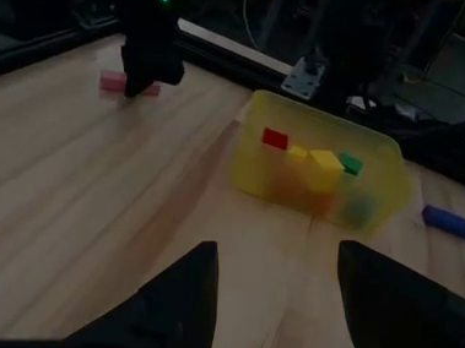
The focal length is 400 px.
> Quick one: the small yellow cube located at 324,168 or the red block located at 112,79, which is farther out from the camera?
The red block.
> narrower than 30 centimetres, the translucent yellow bin?
Yes.
> What's the length of the vector from the small yellow cube located at 324,168 to the red block located at 112,79? (in centimetres)
Approximately 29.3 centimetres.
